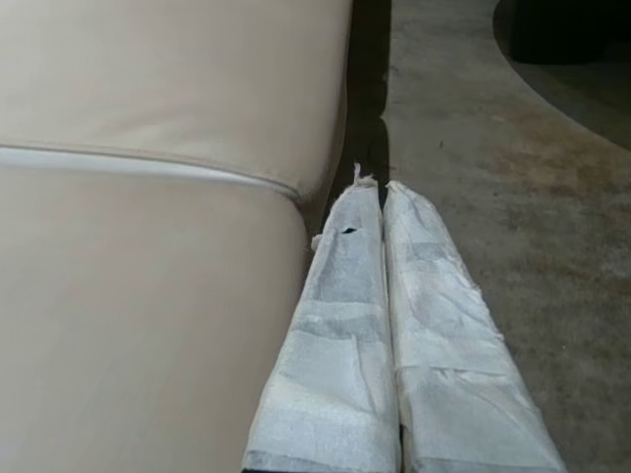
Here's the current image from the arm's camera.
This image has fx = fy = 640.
Is point (607, 80) nearer to the point the photo was taken from than point (173, 406)? Format: JSON
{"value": false}

Give me the depth of point (30, 248). [centimeters] Format: JSON
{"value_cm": 41.7}

How much distance separates the camera from point (86, 60), in centimeters? Format: JSON
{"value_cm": 58.4}

Which is nearer in depth, point (501, 206) or point (592, 136)? Format: JSON
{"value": "point (501, 206)"}

